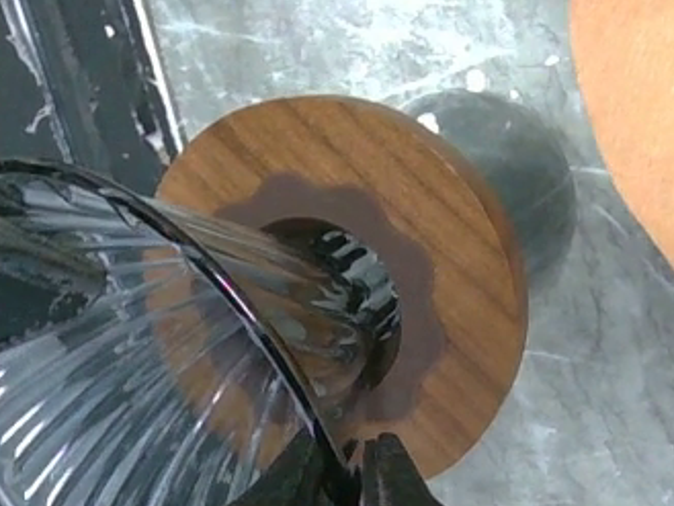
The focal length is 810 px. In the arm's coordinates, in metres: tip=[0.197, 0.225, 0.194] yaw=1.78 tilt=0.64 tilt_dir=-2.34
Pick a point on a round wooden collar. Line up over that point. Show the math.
Round wooden collar: pixel (300, 156)
Going straight down, the gripper lands at: (436, 363)
Gap right in the picture ≈ -0.033 m
Gap up in the picture ≈ 0.044 m
Picture right, in the arm's axes = (cos(yaw), sin(yaw)) = (cos(1.78), sin(1.78)) = (-0.208, 0.978)
Picture up, in the arm's axes = (-sin(yaw), cos(yaw)) = (-0.978, -0.208)
Move = gap right × picture right + gap up × picture up = -0.033 × (-0.208, 0.978) + 0.044 × (-0.978, -0.208) = (-0.036, -0.041) m
Goal = tip + move = (0.197, 0.225) + (-0.036, -0.041) = (0.161, 0.184) m
Length of the move = √((-0.036)² + (-0.041)²) = 0.055 m
Lined up already (within 0.02 m)? 0.055 ≥ 0.02, so no
